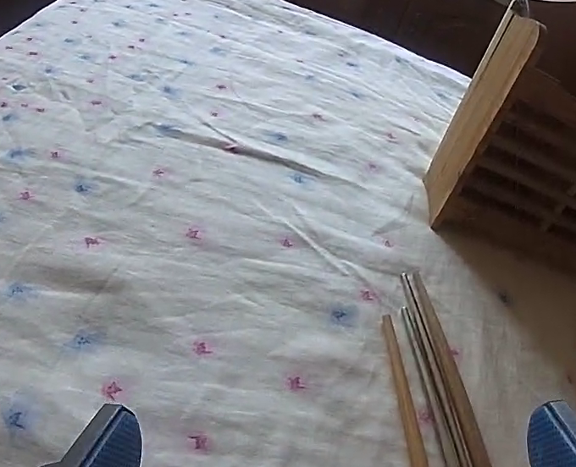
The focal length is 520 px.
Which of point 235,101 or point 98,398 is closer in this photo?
point 98,398

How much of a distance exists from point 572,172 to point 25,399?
0.318 meters

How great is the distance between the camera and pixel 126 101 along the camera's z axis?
0.326 m

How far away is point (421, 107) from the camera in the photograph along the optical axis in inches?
18.57

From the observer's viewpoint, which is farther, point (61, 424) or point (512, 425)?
point (512, 425)

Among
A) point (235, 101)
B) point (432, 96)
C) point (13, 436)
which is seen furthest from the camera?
point (432, 96)

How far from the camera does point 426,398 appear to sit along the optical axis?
8.89 inches

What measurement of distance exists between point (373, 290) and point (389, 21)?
4.038 feet

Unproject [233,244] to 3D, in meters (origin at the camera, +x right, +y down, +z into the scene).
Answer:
(-0.027, 0.005, 0.261)

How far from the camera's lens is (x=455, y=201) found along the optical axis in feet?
1.052

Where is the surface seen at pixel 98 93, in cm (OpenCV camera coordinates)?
(-12.7, -9.3, 32.4)

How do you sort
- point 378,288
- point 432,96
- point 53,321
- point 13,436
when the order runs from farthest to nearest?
point 432,96 > point 378,288 > point 53,321 > point 13,436

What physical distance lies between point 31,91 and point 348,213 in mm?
219

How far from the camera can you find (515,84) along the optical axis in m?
0.266

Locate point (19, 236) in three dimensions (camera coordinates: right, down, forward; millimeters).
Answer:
(-124, 0, 219)

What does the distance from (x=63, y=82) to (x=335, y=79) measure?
0.236 metres

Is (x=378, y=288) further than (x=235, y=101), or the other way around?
(x=235, y=101)

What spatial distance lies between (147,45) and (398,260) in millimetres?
267

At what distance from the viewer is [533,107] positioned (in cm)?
27.2

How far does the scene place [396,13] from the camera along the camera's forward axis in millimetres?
1299

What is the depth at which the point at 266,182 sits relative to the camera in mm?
307

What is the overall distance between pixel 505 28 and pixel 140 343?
28.4 cm

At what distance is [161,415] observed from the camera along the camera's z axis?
0.593 ft
